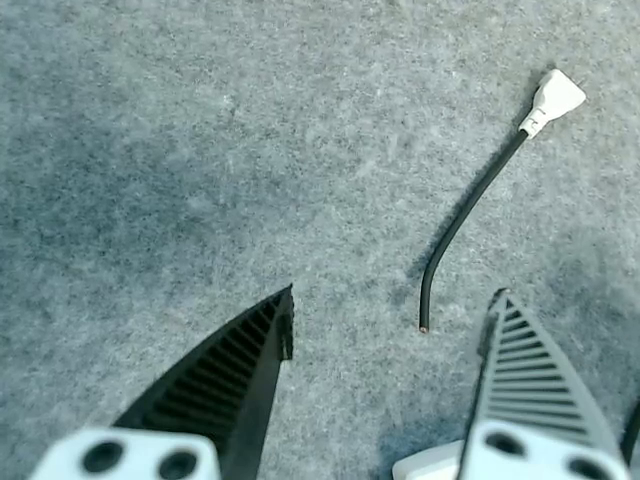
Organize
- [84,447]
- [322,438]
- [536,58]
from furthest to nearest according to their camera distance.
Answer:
[536,58]
[322,438]
[84,447]

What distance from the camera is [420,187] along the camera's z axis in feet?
0.835

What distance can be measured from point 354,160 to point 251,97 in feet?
0.252

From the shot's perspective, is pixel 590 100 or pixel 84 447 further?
pixel 590 100

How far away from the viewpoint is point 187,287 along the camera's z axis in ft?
0.848

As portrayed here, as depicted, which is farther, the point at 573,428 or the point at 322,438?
the point at 322,438

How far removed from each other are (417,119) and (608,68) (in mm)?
116

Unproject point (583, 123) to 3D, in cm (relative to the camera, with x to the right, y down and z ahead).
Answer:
(14.6, -6.4, 25.2)

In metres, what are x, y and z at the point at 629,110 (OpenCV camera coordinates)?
(0.171, -0.071, 0.250)

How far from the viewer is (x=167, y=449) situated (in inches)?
2.91

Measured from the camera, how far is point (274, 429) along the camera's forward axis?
211 mm

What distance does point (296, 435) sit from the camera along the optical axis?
207mm

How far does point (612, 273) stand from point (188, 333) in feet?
0.694

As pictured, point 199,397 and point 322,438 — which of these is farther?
point 322,438

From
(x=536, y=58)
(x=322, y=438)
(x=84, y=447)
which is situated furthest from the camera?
(x=536, y=58)

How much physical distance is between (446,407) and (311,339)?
0.070 m

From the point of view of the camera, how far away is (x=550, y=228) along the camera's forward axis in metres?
0.224

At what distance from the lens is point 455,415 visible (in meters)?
0.193

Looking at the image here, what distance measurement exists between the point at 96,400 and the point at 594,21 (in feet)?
1.230

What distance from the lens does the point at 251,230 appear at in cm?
26.7

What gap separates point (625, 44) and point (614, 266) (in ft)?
0.522

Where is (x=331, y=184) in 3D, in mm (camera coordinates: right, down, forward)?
(7, -32, 271)

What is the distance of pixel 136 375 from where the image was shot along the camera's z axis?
0.243m
